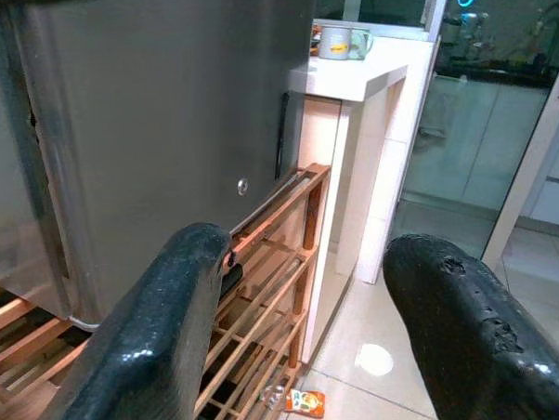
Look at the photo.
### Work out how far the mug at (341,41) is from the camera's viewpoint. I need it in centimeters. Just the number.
93.4

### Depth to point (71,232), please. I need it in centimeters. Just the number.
25.7

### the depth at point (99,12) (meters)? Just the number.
0.231

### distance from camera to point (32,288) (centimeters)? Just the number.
29.3

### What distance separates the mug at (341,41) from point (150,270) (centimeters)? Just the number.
98.2

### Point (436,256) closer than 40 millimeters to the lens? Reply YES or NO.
NO

